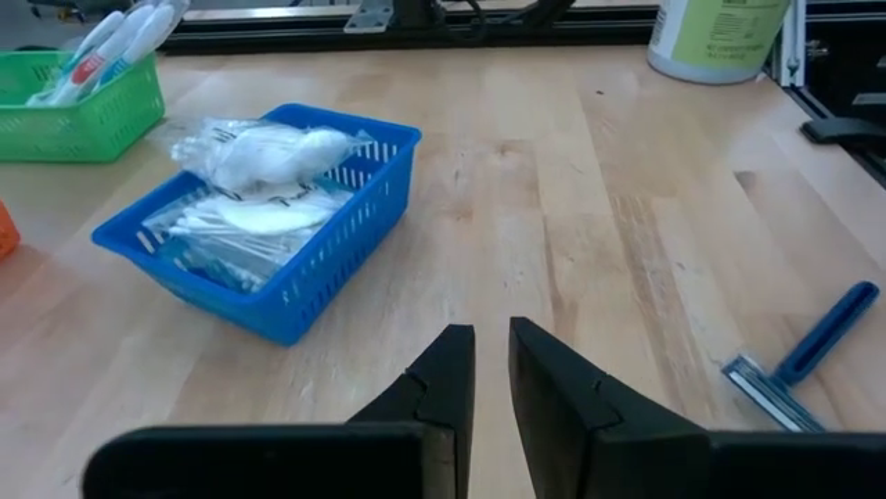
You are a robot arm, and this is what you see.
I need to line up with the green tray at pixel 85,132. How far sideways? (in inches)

left by 11.7

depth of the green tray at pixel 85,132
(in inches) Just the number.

13.8

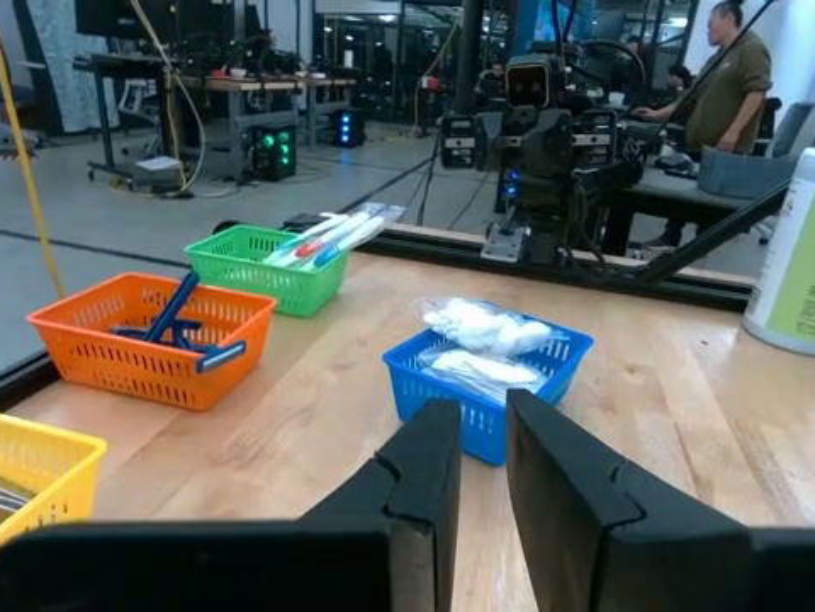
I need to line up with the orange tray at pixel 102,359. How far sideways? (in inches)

left by 9.8

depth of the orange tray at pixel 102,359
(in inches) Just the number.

15.6

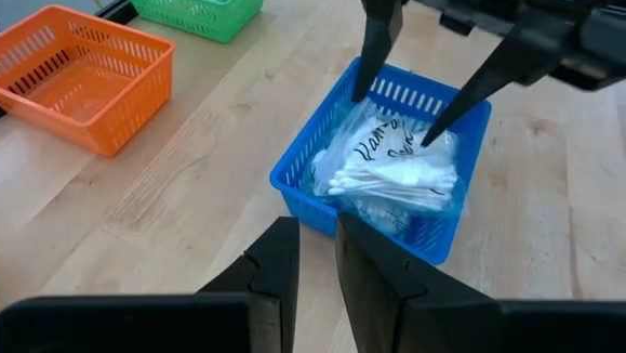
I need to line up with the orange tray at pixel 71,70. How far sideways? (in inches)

left by 9.1

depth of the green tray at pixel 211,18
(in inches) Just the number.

14.6

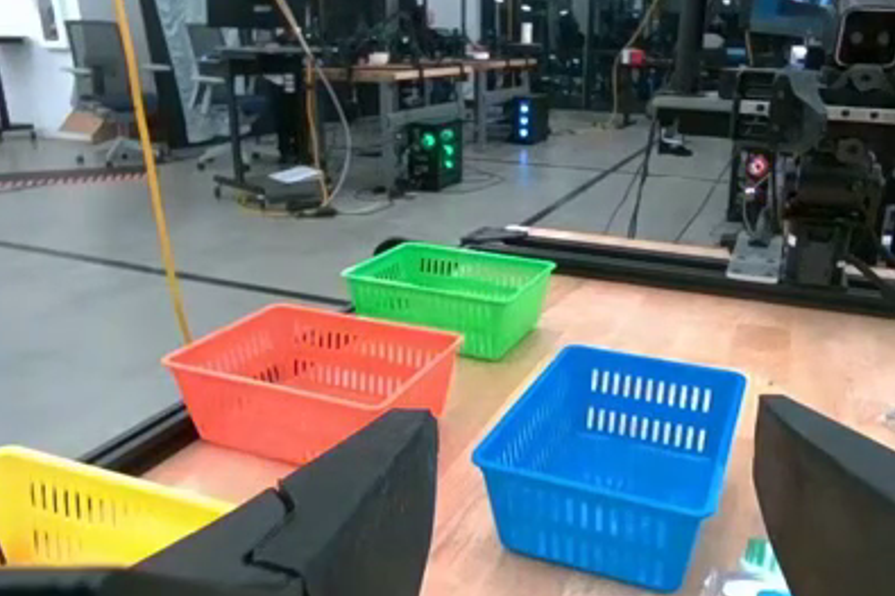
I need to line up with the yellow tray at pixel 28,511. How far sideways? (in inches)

left by 9.5

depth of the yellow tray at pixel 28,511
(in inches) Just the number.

13.3

